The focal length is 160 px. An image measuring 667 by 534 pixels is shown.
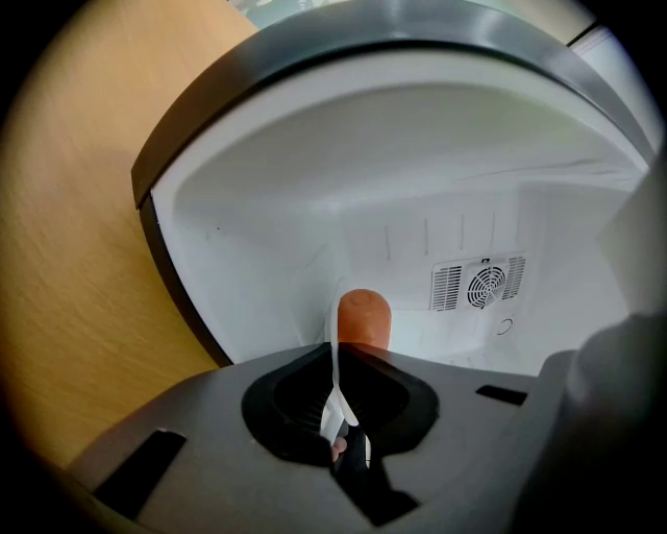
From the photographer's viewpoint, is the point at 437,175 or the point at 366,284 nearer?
the point at 437,175

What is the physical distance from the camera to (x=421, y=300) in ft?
0.83

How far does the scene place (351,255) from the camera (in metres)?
0.24

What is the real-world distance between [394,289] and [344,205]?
0.16 meters

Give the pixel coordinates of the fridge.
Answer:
(312, 208)

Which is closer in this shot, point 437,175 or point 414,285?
point 437,175

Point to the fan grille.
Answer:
[486,284]

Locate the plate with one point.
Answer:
(337, 368)

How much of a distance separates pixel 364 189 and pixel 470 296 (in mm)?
261

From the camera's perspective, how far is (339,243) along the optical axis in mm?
229

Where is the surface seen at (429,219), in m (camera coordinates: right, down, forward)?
(0.137, -0.066, 0.201)

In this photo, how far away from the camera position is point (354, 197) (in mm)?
202

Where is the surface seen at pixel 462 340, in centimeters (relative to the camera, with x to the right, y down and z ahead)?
(27.4, 16.1, 26.4)

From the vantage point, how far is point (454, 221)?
19.3 centimetres

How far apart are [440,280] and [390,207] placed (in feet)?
0.48

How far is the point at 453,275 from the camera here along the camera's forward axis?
224 mm

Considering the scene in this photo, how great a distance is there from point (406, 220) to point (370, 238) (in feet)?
0.19

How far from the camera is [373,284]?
0.26 metres

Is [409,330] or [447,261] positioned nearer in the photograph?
[447,261]

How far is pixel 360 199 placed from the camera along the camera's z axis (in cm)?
20.4
